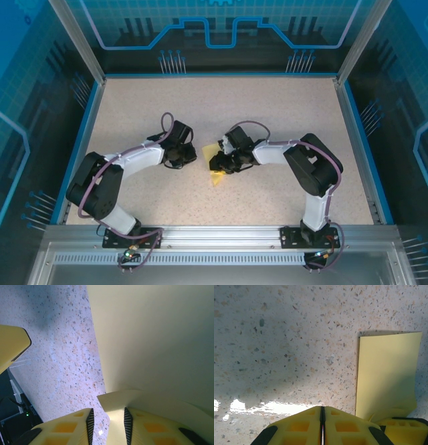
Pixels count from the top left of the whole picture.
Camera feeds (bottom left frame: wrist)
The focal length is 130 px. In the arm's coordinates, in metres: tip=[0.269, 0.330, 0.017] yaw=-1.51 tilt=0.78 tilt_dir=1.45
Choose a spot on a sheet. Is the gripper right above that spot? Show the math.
Sheet: pixel (153, 341)
Going straight down, the gripper lands at: (111, 413)
Error right in the image: about 0.023 m
Error up in the image: about 0.053 m
Image right, in the arm's axes = (cos(yaw), sin(yaw)) = (cos(-1.51), sin(-1.51)) = (0.061, -0.998)
Image up, in the arm's axes = (-sin(yaw), cos(yaw)) = (0.998, 0.061)
Move = error right * image right + error up * image up = 0.023 * (0.061, -0.998) + 0.053 * (0.998, 0.061) = (0.054, -0.020) m
Goal = tip + move = (0.269, 0.330) + (0.054, -0.020) = (0.323, 0.310) m
Distance to move = sqrt(0.054^2 + (-0.020)^2) = 0.058 m
Lined up (within 0.02 m)? 0.058 >= 0.02, so no
